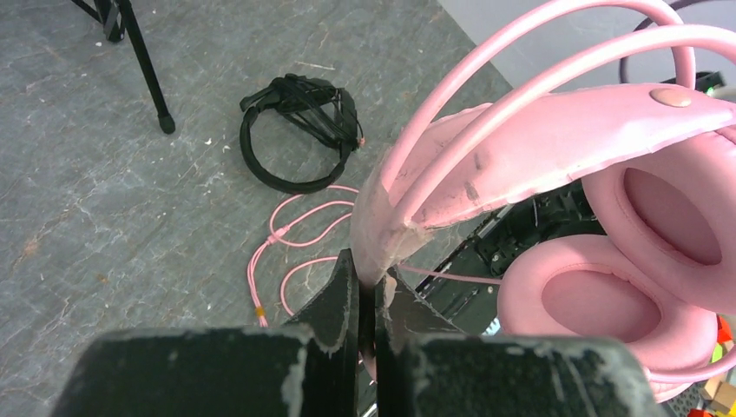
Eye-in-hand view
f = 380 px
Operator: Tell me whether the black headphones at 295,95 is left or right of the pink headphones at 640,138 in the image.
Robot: Left.
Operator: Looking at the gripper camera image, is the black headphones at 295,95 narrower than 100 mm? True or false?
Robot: False.
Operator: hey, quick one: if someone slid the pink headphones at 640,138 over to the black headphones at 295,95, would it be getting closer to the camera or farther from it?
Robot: Farther.
